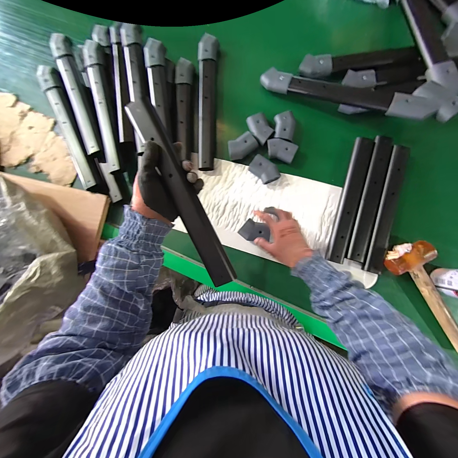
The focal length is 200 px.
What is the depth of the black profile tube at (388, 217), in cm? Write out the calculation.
Edge pixels: (403, 146), (371, 272)
Physical size ≈ 33.4 cm
Size in pixels = √((403 − 371)² + (272 − 146)²) = 130 px
Depth = focal length × physical size ÷ size in pixels = 200 × 33.4 ÷ 130 = 51.4 cm
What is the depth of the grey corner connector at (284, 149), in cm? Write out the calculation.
Edge pixels: (267, 143), (296, 152)
Physical size ≈ 8.4 cm
Size in pixels = √((296 − 267)² + (152 − 143)²) = 30 px
Depth = focal length × physical size ÷ size in pixels = 200 × 8.4 ÷ 30 = 56.0 cm
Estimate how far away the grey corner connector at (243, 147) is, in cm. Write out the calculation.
Edge pixels: (228, 156), (257, 140)
Physical size ≈ 9.0 cm
Size in pixels = √((257 − 228)² + (156 − 140)²) = 33 px
Depth = focal length × physical size ÷ size in pixels = 200 × 9.0 ÷ 33 = 54.5 cm
